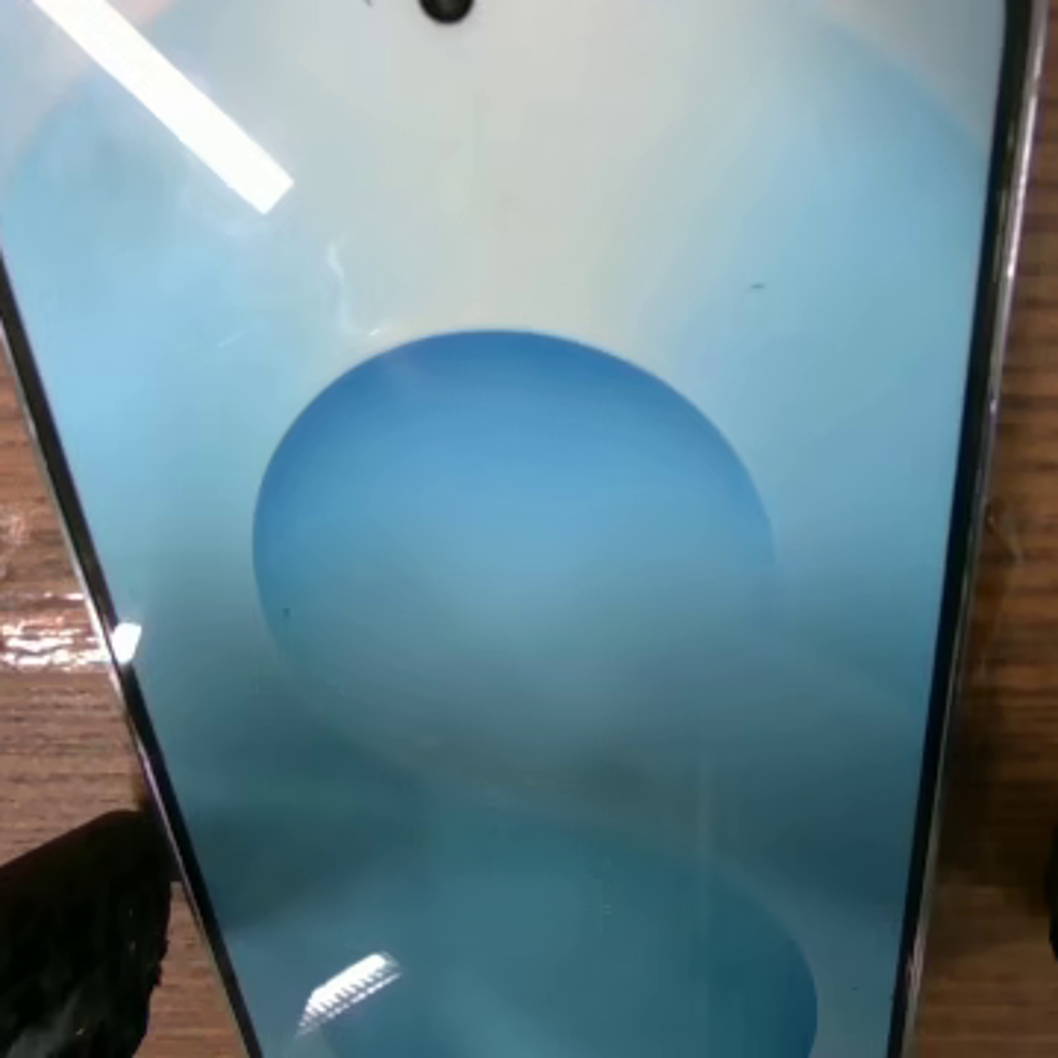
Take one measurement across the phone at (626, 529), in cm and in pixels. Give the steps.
Real size ≈ 7.4 cm
Endpoints: (69, 529), (974, 529)
Size in the image = 974 - 69 = 905 px
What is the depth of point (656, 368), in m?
0.069
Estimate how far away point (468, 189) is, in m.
0.064
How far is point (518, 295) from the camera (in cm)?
6.7
